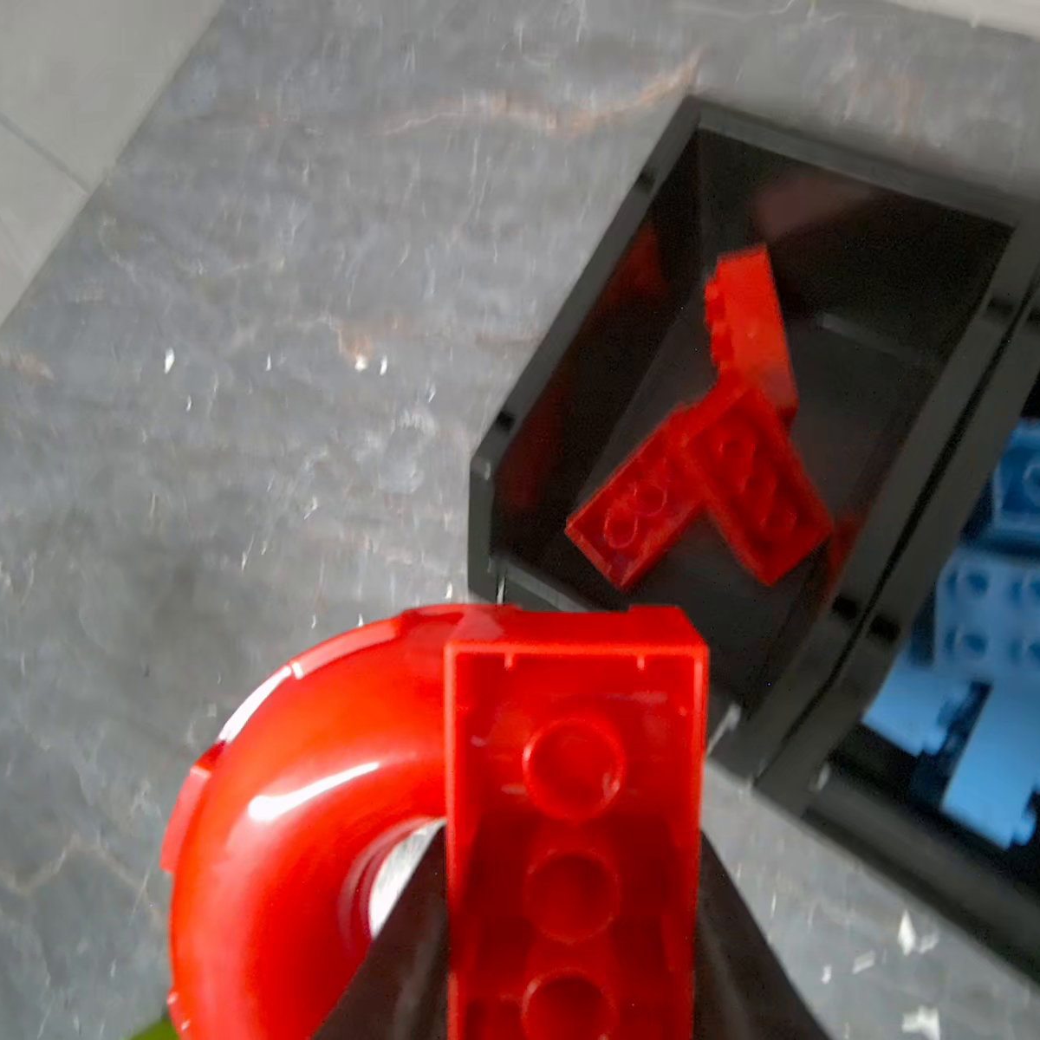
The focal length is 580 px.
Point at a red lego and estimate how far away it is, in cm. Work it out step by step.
Position in the image: (574, 695)
Edges: (446, 823), (698, 823)
Size in pixels = 698 − 446 = 252 px
Real size ≈ 3.2 cm
Distance = focal length × real size / size in pixels = 580 × 3.2 / 252 = 7.4 cm
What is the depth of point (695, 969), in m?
0.064
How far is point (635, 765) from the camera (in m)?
0.075
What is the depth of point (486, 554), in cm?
20.7
